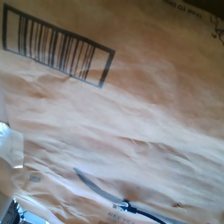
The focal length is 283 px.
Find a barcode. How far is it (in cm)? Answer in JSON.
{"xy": [57, 46], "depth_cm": 17.8}
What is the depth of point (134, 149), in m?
0.31
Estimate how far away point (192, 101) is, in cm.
19.6
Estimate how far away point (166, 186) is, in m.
0.36
